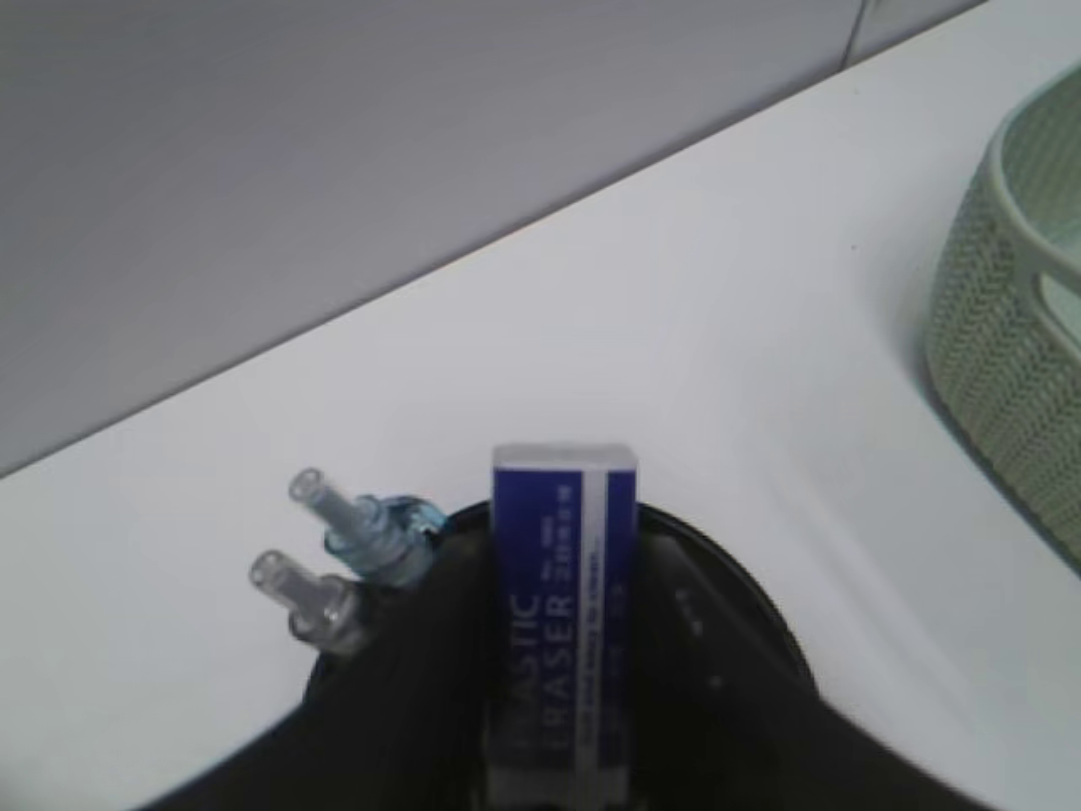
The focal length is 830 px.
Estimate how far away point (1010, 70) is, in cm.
33.2
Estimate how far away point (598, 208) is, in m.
0.305
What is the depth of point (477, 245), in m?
0.302
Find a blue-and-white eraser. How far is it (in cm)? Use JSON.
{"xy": [564, 502], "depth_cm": 10.5}
